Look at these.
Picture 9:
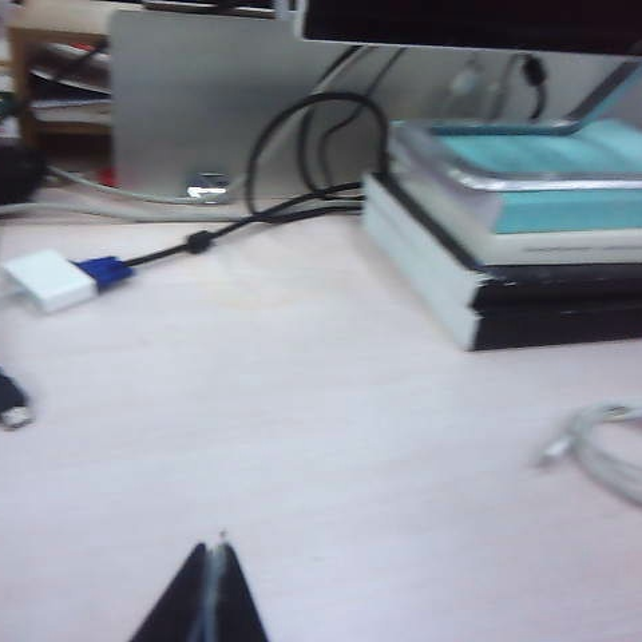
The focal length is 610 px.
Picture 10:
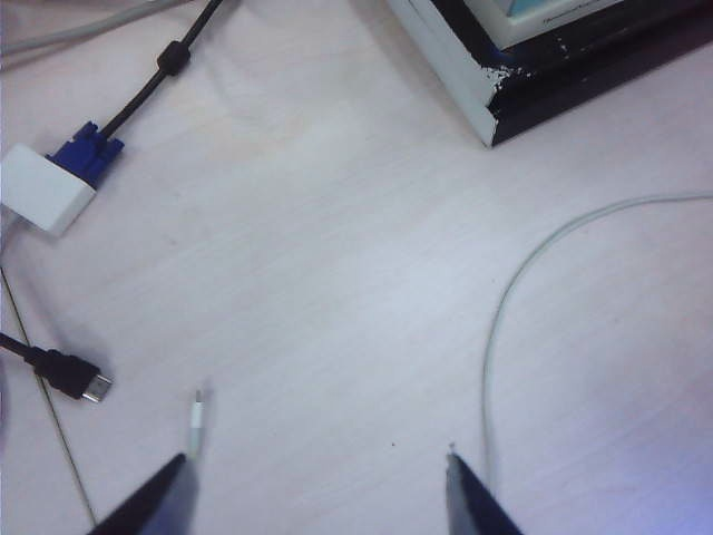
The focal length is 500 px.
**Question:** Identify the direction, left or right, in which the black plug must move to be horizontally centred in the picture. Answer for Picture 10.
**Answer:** Right.

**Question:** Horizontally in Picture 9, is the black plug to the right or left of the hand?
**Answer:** Left.

